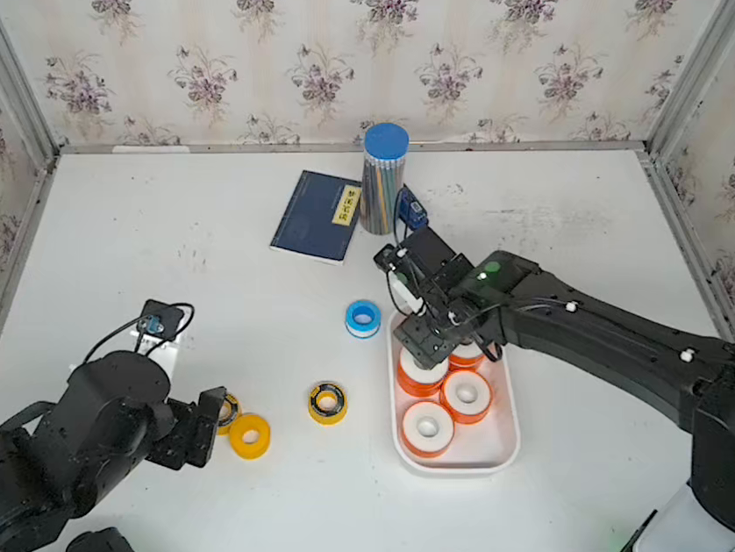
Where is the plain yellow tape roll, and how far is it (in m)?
(249, 435), 0.883 m
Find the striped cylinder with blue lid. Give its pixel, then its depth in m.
(386, 144), 0.973 m
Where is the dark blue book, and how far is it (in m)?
(318, 222), 1.107 m
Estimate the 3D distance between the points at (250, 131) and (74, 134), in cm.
34.2
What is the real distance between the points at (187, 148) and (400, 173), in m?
0.466
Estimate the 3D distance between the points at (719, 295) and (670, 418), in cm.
70.8
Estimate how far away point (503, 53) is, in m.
1.137
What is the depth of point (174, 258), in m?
1.070
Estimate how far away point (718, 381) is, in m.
0.463
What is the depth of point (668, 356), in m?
0.488
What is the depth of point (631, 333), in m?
0.518
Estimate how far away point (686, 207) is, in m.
1.203
